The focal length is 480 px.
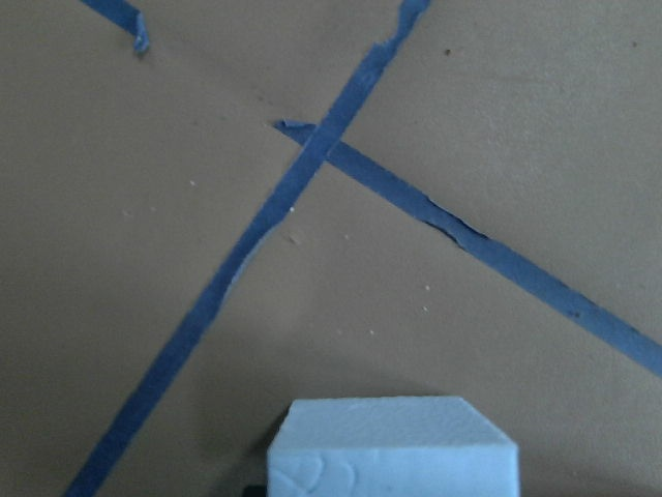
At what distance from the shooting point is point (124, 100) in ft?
0.621

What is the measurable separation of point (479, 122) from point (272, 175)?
0.083m

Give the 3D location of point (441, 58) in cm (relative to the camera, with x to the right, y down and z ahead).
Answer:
(4.3, -7.5, 18.9)

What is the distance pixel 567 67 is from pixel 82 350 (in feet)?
0.707

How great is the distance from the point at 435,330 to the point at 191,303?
0.092m

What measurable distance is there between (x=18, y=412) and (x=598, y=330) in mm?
216

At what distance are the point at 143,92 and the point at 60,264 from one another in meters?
0.074

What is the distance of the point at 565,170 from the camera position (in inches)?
7.21

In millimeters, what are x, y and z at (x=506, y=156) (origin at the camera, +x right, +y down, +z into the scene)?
(67, -35, 184)

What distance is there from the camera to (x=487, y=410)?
0.568 ft

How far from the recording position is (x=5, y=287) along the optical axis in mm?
182

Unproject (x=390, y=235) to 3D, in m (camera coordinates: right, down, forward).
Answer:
(0.022, -0.004, 0.181)

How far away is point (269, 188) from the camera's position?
0.604ft

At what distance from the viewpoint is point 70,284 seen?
18.1 cm

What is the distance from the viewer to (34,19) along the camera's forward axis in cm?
19.4

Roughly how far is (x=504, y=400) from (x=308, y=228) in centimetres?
9.5

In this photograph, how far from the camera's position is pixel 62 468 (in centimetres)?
17.3

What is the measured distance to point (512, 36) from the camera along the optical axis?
0.190 metres
